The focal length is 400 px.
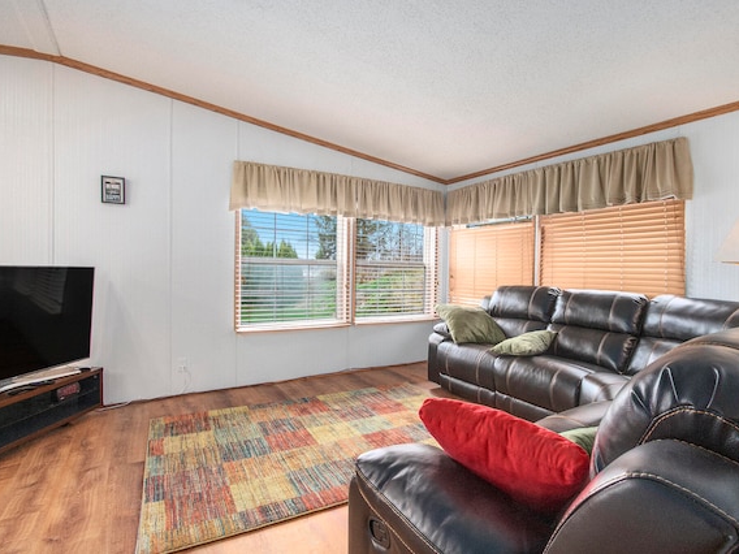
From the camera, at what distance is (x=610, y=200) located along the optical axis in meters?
3.29

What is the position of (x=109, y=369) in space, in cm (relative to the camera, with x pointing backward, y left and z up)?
(-331, 211, -76)

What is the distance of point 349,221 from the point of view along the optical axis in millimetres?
4364

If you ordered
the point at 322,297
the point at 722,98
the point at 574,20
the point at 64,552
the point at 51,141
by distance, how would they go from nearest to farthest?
the point at 64,552 → the point at 574,20 → the point at 722,98 → the point at 51,141 → the point at 322,297

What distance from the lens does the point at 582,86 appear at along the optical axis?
2.60 metres

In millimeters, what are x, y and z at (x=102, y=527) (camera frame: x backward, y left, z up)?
(-1820, 1196, -1122)

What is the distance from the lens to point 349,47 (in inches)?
97.8

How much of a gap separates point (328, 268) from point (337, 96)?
176cm

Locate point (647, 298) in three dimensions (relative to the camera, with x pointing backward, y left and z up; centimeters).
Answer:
(-304, -218, -17)

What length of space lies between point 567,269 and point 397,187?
80.2 inches

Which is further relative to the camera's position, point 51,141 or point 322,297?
point 322,297

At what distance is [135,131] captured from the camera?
11.1ft

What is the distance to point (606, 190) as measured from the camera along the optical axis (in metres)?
3.34

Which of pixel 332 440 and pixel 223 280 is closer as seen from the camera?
pixel 332 440

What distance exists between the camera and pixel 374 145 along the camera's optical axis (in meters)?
4.11

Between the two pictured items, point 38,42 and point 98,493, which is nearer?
point 98,493

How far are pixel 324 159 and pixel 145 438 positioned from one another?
295 cm

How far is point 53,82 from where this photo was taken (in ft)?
10.3

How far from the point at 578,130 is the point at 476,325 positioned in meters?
1.87

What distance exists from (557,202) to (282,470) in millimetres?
3273

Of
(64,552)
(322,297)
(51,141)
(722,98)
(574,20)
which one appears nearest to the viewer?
(64,552)

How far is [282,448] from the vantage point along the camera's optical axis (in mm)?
2583

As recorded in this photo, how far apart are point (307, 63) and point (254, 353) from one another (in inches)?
102
